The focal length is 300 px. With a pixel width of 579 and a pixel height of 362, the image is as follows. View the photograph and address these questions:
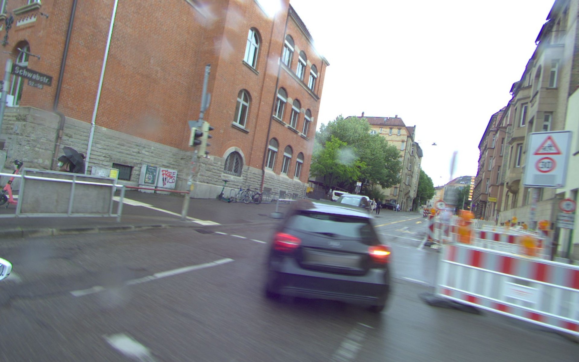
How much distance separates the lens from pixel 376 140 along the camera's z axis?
163 ft

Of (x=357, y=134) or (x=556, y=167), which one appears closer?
(x=556, y=167)

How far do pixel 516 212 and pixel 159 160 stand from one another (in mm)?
27689

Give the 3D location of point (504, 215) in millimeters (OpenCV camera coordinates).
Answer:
(21190, 2495, 29432)

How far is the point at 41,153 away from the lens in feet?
39.8

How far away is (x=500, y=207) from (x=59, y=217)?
4137 cm

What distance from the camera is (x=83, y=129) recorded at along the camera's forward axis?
1348 centimetres

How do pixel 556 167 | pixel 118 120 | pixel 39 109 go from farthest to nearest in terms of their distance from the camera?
pixel 118 120, pixel 39 109, pixel 556 167

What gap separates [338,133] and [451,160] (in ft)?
135

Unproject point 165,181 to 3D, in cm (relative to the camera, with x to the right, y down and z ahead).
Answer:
(-723, -40, 1712)

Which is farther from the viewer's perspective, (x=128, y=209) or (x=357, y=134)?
(x=357, y=134)

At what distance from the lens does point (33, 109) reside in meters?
11.8

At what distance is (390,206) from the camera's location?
2474 inches

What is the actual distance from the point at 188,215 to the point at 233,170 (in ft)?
31.7

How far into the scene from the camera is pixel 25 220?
6504 mm

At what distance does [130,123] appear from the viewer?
50.7ft

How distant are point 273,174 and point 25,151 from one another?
52.2 ft

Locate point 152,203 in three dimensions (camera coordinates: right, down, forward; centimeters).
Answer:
(-604, 62, 1302)

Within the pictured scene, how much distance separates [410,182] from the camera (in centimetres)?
6884

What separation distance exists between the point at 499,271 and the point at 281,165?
22056 millimetres

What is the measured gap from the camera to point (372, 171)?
47.9 meters

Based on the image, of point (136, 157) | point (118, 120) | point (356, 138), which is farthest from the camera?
point (356, 138)

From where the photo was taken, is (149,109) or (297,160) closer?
(149,109)
